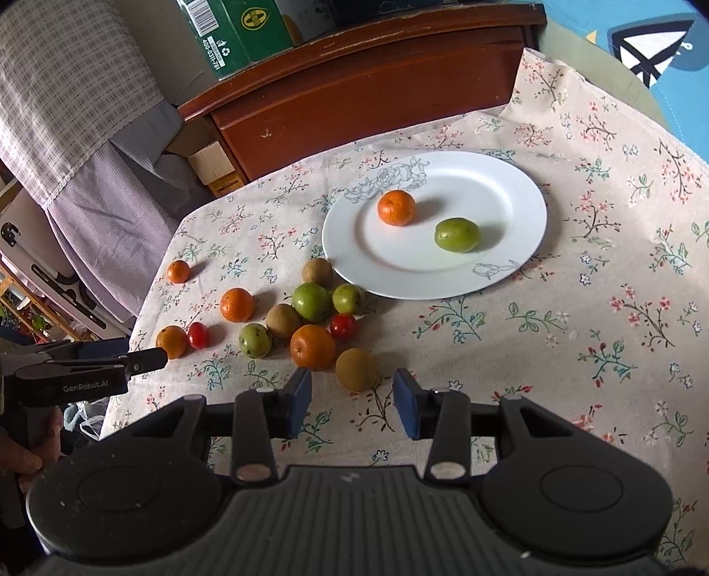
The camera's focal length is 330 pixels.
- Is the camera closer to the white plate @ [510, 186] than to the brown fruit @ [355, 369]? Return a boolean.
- false
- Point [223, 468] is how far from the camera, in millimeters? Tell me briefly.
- From where the picture was taken, point [223, 468] is about 205 millimeters away.
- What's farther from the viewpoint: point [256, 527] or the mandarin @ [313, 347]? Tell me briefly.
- Of point [256, 527] and the mandarin @ [313, 347], the more distant from the viewpoint is the mandarin @ [313, 347].
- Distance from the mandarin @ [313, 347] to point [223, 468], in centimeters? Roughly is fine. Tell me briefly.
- The estimated distance from the mandarin @ [313, 347] to point [223, 468] is 11 centimeters.
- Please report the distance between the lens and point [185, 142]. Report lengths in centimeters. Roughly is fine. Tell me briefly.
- The camera is separated from point [185, 142] by 59 centimeters.
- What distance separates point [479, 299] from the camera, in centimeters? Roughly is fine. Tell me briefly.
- Point [479, 299] is at a depth of 22 centimeters.
